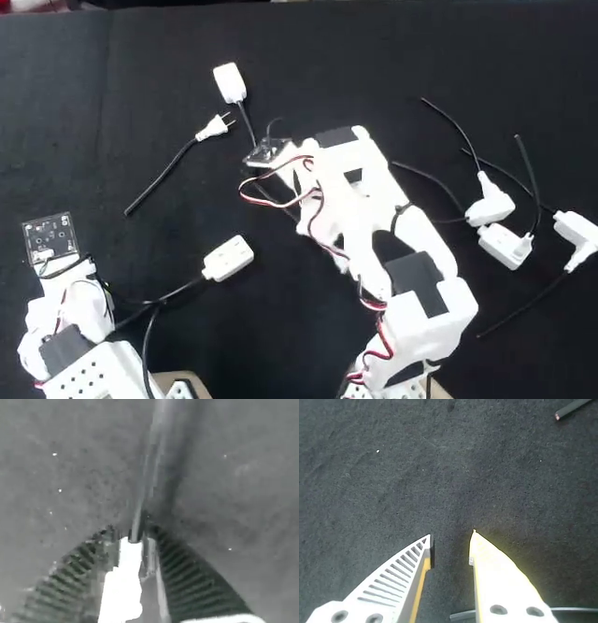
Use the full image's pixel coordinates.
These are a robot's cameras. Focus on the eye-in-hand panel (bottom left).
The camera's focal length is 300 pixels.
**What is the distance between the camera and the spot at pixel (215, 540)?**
15.0 centimeters

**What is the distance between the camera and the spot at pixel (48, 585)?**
9.5 centimeters

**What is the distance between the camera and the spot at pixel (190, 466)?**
12.5 centimeters

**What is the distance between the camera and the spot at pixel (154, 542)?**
12.0 centimeters

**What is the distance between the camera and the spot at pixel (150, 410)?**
11.1 centimeters

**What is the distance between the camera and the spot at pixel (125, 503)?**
14.1 centimeters

